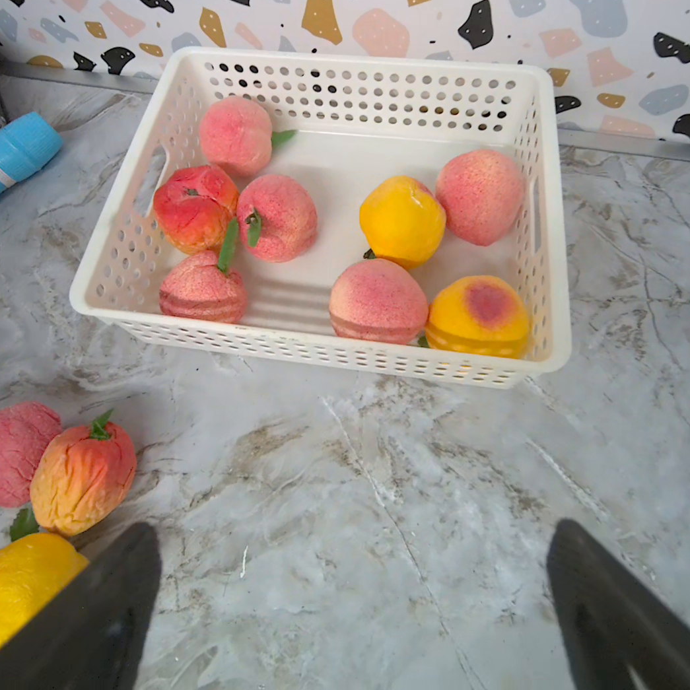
If I flick the pink peach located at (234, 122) sideways toward whichever left-or-right border of the image is closest, does it go left or right? left
To tap the pink peach on the edge nearest to the gripper, which edge should the gripper aim for, left or right as seen by the camera? right
